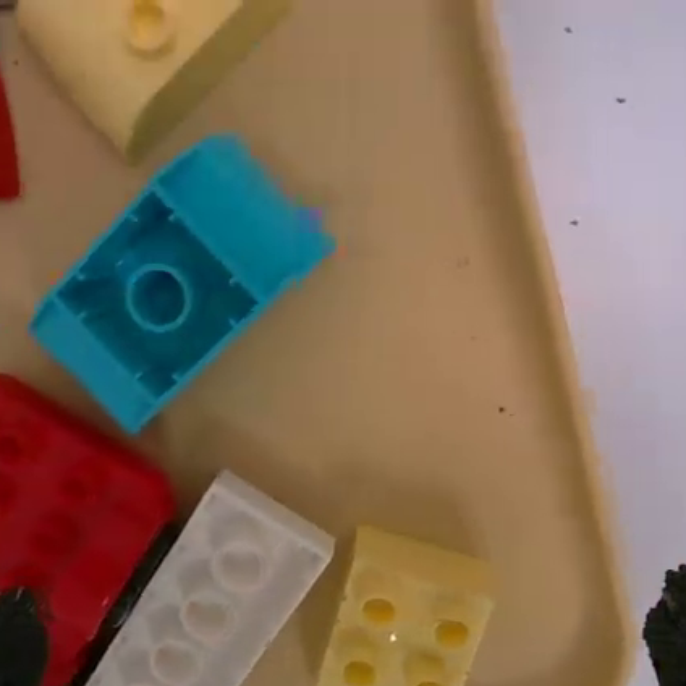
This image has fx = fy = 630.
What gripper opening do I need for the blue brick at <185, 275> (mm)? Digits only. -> 32
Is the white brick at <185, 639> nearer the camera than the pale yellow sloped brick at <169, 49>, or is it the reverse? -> pale yellow sloped brick
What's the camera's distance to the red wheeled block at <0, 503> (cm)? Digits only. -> 13.9
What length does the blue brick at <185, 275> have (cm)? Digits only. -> 5.8
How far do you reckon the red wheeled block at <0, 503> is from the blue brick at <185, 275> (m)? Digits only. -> 0.067
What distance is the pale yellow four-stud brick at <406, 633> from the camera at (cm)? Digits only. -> 14.2
